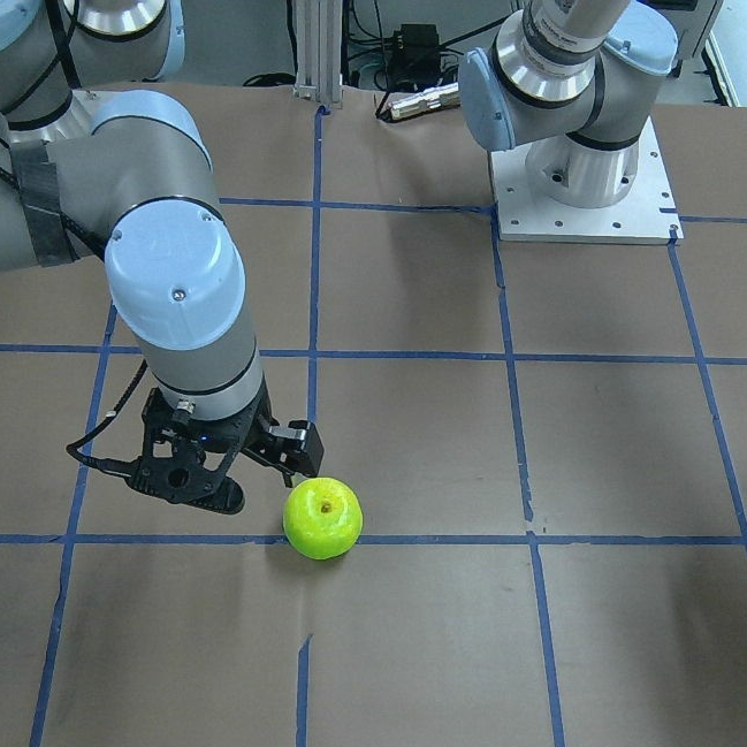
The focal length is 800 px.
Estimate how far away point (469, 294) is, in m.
1.03
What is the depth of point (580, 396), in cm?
95.5
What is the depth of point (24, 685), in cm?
76.8
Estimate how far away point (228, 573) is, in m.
0.83
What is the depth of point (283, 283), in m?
1.02
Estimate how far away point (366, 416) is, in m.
0.93
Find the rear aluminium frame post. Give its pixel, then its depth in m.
(318, 78), 1.160 m
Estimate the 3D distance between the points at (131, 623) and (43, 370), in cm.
33.1
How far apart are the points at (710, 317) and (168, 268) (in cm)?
79.2
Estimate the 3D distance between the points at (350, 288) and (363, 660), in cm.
46.9
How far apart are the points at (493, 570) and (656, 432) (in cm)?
27.0
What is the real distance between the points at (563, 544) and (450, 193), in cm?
51.7
